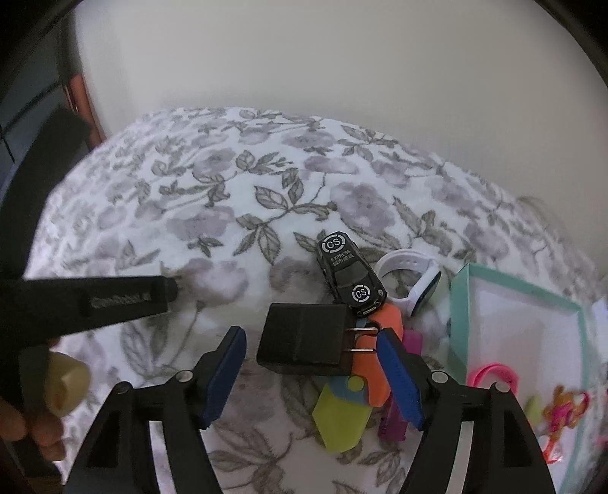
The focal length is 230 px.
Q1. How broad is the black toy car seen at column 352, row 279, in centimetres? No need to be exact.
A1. 3 centimetres, roughly.

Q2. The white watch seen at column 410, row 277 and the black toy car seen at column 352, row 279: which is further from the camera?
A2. The white watch is deeper.

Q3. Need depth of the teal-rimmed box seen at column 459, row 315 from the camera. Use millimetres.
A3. I'd say 149 millimetres.

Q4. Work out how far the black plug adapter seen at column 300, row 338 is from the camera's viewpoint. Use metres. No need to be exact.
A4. Somewhere near 0.12 metres.

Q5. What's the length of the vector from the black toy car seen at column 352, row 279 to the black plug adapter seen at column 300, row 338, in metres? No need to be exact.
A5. It comes to 0.05 metres.

